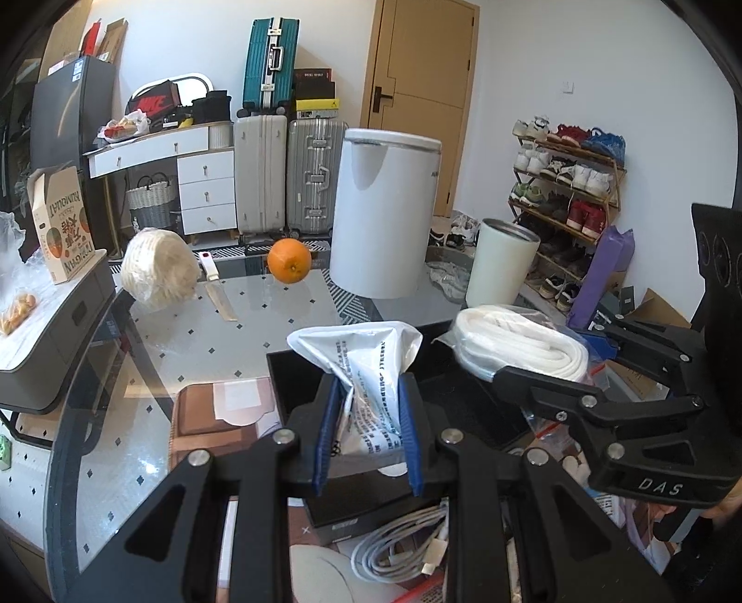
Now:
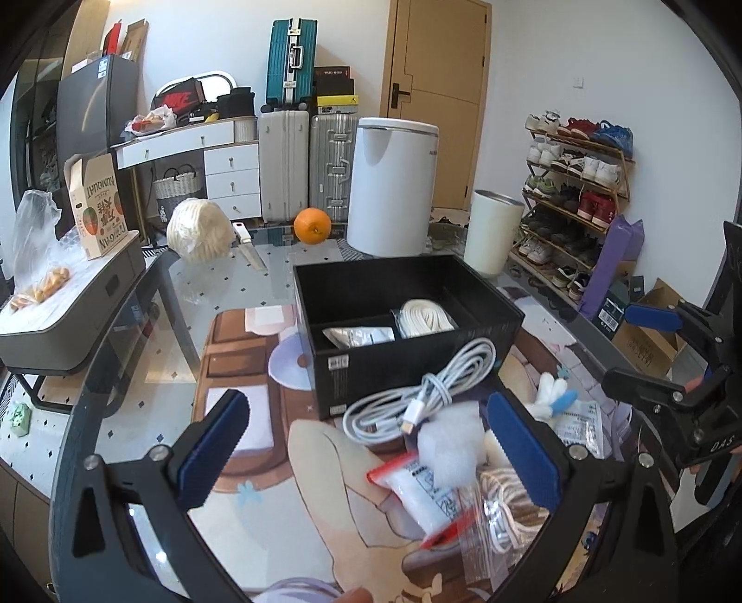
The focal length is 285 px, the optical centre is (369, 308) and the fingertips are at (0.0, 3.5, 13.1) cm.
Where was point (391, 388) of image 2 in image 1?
[405, 514]
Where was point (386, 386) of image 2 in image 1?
[399, 510]
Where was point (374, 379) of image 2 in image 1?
[383, 502]
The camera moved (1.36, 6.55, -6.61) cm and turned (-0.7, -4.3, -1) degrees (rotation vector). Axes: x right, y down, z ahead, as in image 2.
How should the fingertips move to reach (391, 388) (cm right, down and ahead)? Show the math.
In image 1: (405, 514)
Lens distortion: too large to triangulate
Depth by eye ≈ 20.7 cm
Right of the camera ≈ 1.7 cm
Down from the camera ≈ 6.0 cm
Offset = (right, down, depth) − fingertips = (1.7, 6.0, 20.7) − (0.0, 3.5, 13.1) = (1.7, 2.5, 7.6) cm
Between the fingers? no
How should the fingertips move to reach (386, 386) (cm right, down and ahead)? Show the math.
In image 1: (399, 510)
Lens distortion: too large to triangulate
Depth by eye ≈ 20.4 cm
Right of the camera ≈ 1.3 cm
Down from the camera ≈ 5.8 cm
Offset = (right, down, depth) − fingertips = (1.3, 5.8, 20.4) − (0.0, 3.5, 13.1) = (1.3, 2.3, 7.3) cm
Between the fingers? no
